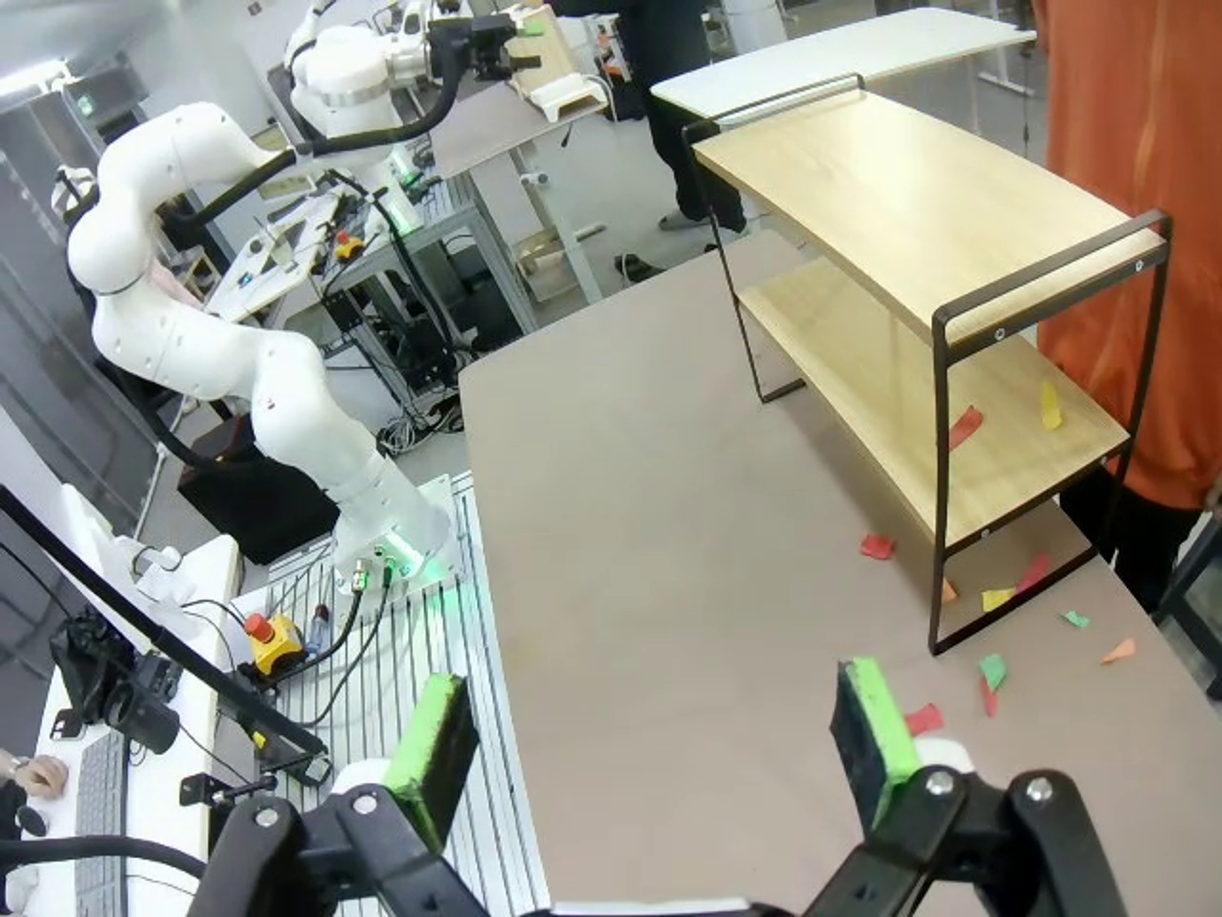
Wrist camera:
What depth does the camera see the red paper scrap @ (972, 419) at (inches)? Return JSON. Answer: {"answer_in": 20.0}
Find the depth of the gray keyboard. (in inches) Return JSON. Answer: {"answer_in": 33.3}
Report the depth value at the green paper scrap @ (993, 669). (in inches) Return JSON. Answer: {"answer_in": 20.4}
